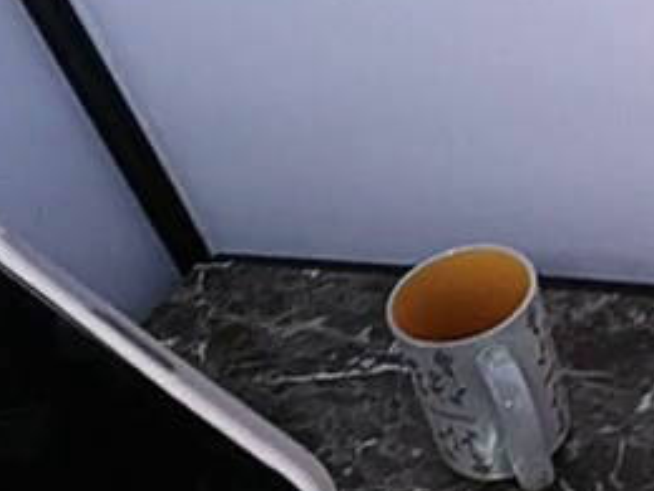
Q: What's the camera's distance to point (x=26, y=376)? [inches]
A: 6in
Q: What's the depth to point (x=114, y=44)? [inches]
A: 31in
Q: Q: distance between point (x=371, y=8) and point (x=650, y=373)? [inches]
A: 13in
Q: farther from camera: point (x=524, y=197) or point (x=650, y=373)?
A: point (x=524, y=197)
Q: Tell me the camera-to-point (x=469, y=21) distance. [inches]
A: 23in
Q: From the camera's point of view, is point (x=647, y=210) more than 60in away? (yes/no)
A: no
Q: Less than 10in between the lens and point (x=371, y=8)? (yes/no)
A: no
